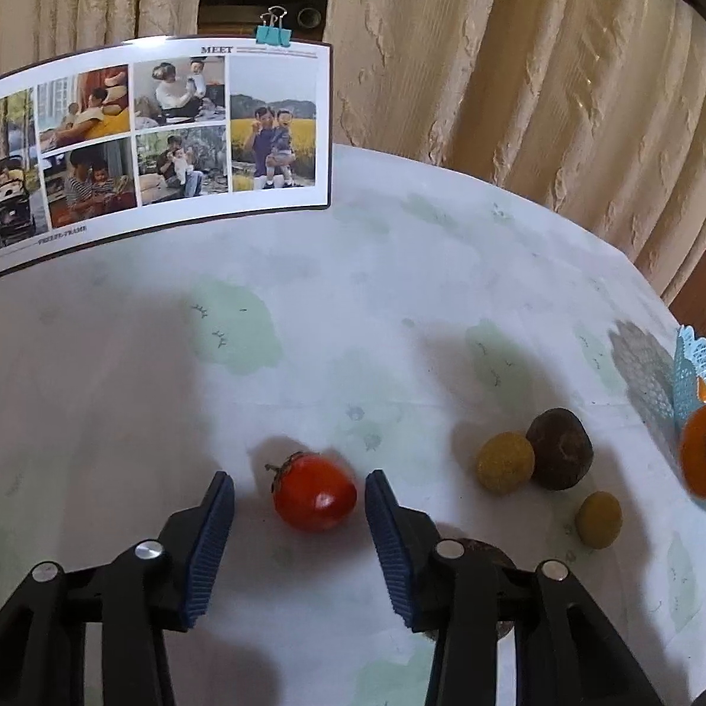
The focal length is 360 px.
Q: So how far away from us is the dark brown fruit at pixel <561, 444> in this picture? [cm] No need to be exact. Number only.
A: 13
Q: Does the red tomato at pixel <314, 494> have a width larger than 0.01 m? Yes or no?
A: yes
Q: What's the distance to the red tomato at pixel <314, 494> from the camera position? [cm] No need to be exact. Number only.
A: 11
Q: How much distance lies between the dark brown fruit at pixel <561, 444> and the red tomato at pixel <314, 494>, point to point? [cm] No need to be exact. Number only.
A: 12
